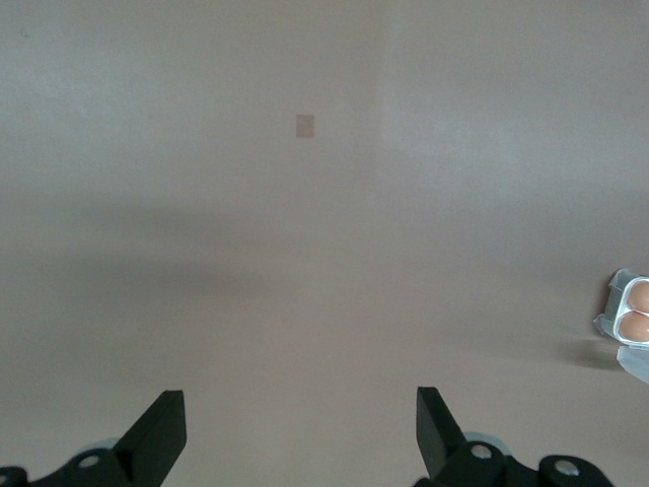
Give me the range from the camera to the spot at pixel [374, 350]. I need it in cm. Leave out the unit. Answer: 58.9
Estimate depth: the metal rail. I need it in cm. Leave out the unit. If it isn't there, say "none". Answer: none
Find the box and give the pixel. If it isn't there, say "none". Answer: [631, 323]
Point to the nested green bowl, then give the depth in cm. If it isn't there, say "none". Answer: none
